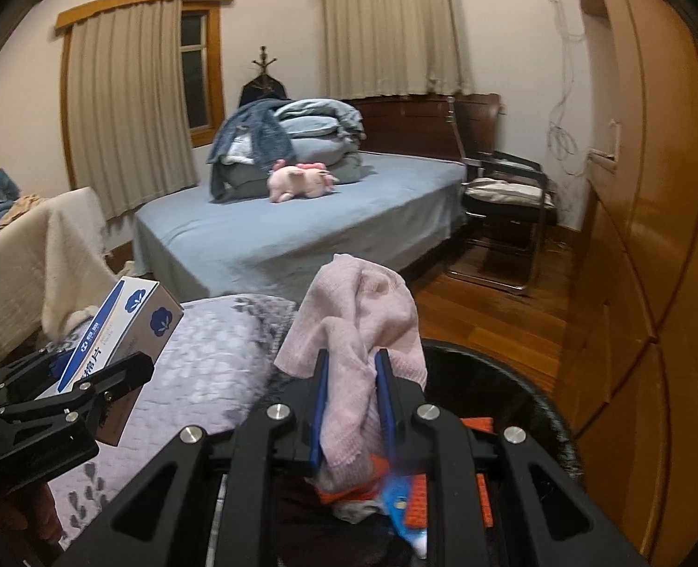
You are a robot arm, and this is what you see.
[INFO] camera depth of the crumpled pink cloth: 14 cm
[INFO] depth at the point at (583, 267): 101 cm
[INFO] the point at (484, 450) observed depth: 7 cm
